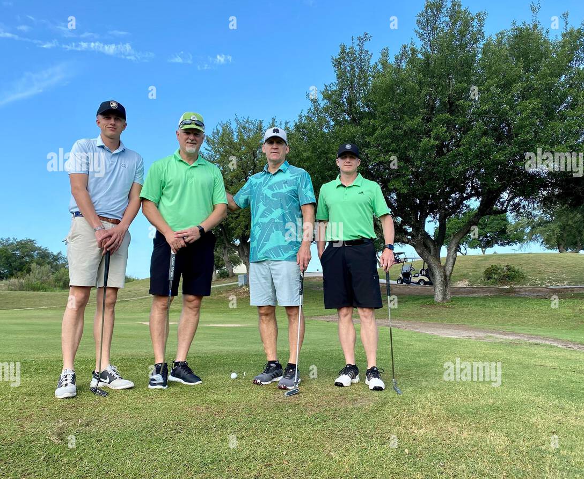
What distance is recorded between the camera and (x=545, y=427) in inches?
145

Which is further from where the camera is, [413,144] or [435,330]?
[413,144]

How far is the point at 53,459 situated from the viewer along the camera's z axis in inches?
119

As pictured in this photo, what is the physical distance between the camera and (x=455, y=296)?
3158 centimetres

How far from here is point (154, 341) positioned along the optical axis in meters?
5.09

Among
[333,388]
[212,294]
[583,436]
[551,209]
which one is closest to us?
[583,436]

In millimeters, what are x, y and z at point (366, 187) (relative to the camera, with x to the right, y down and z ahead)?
(914, -639, 5544)

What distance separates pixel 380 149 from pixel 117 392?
2096cm

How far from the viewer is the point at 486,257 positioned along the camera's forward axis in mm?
59006

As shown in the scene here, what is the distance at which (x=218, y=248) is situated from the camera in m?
51.9

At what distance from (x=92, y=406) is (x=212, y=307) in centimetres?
3353

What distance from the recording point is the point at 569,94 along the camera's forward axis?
923 inches

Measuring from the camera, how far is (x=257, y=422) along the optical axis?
3620mm

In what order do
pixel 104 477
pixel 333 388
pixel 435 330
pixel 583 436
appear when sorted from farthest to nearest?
pixel 435 330
pixel 333 388
pixel 583 436
pixel 104 477

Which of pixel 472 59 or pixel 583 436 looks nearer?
pixel 583 436

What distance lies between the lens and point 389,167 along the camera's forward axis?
78.5 feet

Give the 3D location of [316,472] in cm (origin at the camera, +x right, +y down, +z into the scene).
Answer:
(16, 151, 287)

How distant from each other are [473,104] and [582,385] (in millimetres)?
20781

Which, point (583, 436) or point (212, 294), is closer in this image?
point (583, 436)

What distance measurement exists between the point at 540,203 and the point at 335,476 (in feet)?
101

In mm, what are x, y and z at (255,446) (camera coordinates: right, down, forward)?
(-262, 1479, 3197)

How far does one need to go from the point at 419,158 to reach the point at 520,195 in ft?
27.8

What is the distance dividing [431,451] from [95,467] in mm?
2290
